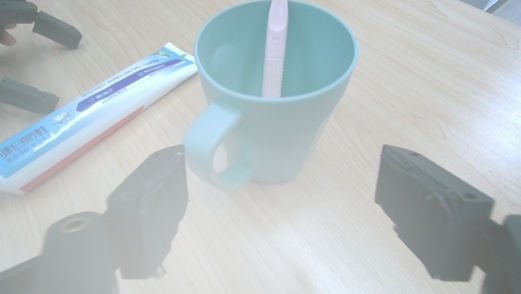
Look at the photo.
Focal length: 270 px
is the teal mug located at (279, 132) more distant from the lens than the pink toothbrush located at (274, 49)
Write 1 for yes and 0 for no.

0

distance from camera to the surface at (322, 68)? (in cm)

17.8

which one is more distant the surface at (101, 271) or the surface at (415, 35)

surface at (415, 35)

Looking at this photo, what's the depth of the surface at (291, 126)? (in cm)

13.8

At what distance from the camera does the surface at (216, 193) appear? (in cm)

20.4

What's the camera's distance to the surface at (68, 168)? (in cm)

21.7

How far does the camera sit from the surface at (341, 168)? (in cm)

21.5

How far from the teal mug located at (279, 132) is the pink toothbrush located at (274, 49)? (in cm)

5.8

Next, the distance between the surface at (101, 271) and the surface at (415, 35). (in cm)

36.4

